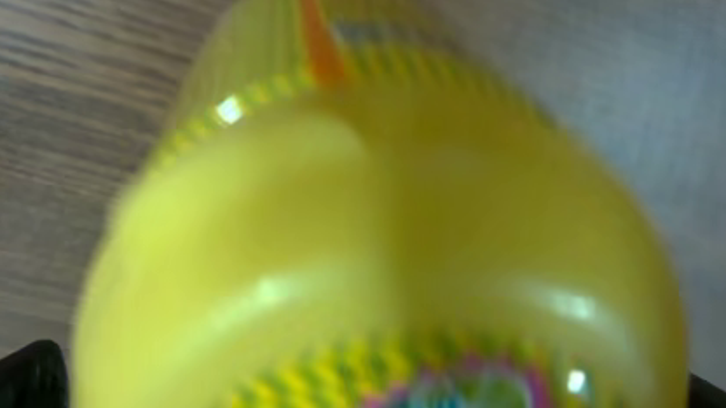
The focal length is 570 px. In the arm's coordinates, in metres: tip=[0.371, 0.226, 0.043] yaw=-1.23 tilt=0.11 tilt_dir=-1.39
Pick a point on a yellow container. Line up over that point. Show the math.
Yellow container: at (381, 306)
Spot straight below the gripper: (316, 210)
Offset right in the image ≈ 0.004 m
Offset up in the image ≈ 0.029 m (as if seen from straight overhead; perspective puts the point's pixel below the landing spot)
Image right, in the arm's axes = (cos(yaw), sin(yaw)) = (cos(-1.23), sin(-1.23)) = (0.334, -0.942)
Image up, in the arm's axes = (-sin(yaw), cos(yaw)) = (0.942, 0.334)
Move = offset right × image right + offset up × image up = 0.004 × (0.334, -0.942) + 0.029 × (0.942, 0.334) = (0.029, 0.006) m
Target = tip + move = (0.371, 0.226) + (0.029, 0.006) = (0.400, 0.232) m
Distance to move = √(0.029² + 0.006²) = 0.030 m
Lined up before the move (within 0.02 m)? 0.030 ≥ 0.02, so no
